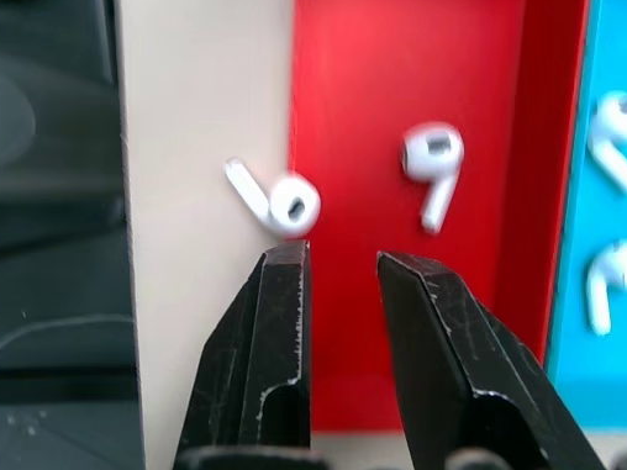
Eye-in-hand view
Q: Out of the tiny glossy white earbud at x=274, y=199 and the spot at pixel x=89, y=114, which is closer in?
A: The tiny glossy white earbud at x=274, y=199.
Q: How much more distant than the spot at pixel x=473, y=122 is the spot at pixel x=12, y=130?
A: About 9.4 cm.
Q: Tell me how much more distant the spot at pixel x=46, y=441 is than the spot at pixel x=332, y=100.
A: About 68.2 cm.
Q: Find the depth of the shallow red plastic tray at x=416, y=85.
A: About 15.1 cm.
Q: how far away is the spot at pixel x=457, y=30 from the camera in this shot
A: About 15.0 cm.
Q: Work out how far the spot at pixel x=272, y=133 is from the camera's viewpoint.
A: About 15.2 cm.
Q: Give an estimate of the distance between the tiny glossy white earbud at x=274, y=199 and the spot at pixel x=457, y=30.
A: About 7.7 cm.
